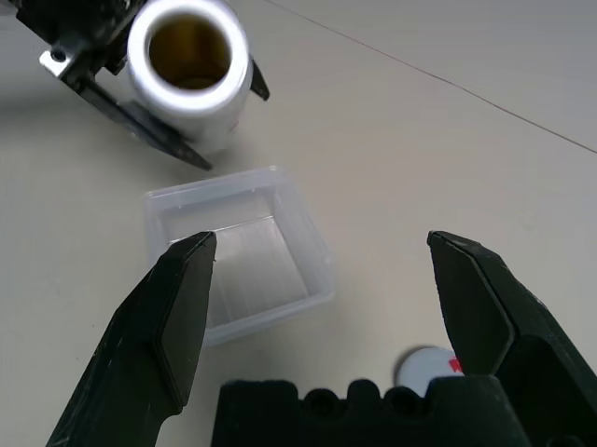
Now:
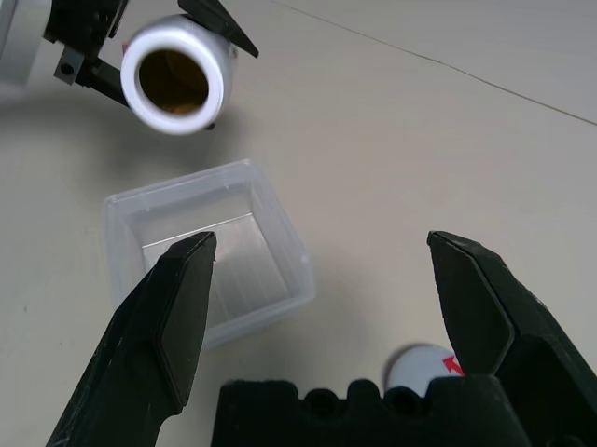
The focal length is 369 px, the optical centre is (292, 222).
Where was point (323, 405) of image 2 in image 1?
on the gripper
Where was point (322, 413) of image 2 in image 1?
on the gripper
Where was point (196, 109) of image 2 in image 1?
moved
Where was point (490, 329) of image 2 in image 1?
on the gripper
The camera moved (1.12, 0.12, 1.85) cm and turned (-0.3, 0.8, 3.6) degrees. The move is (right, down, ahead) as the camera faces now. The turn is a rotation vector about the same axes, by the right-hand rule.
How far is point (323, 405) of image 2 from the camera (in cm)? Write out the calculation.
In image 1: it moves with the camera, so can't triangulate
Depth by eye: about 6.2 cm
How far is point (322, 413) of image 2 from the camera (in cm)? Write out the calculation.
In image 1: it moves with the camera, so can't triangulate
Depth by eye: about 6.2 cm
